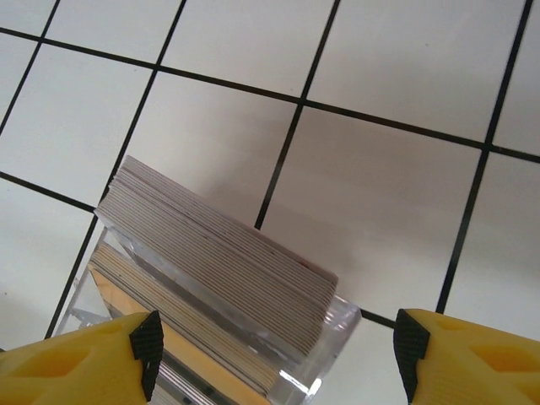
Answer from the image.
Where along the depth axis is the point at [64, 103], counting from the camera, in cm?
22.5 cm
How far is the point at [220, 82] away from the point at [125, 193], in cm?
11.2 cm
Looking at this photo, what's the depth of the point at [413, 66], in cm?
18.3 cm
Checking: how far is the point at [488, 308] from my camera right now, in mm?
156 mm
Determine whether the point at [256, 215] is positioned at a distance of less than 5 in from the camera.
Nope
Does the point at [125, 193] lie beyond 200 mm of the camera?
Nope
